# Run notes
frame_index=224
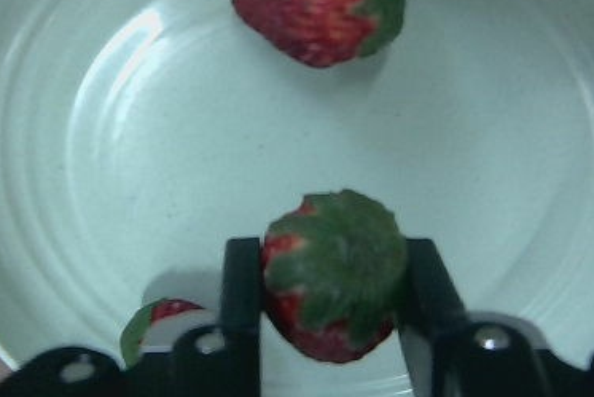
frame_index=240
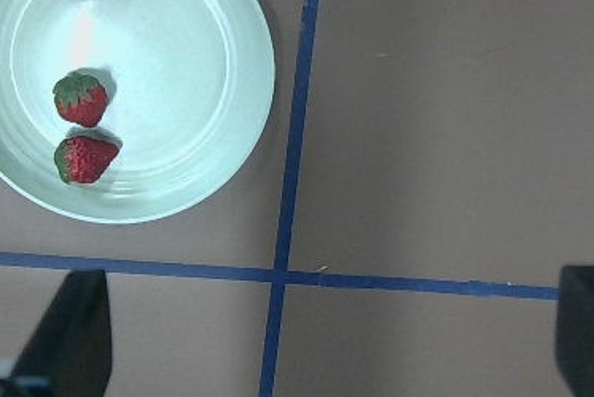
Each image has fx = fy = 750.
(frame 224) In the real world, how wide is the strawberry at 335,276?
roughly 25 mm

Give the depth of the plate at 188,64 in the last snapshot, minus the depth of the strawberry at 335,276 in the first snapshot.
346 mm

